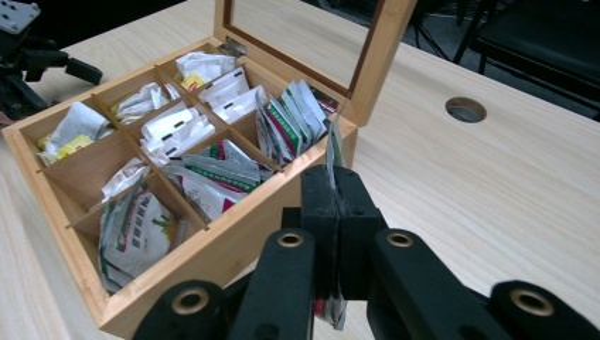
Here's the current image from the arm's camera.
Tell me the distance between the wooden tea box at (212, 240) and the point at (580, 159). -> They're about 0.394 m apart.
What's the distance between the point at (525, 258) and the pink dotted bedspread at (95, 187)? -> I can't find the pink dotted bedspread in this picture.
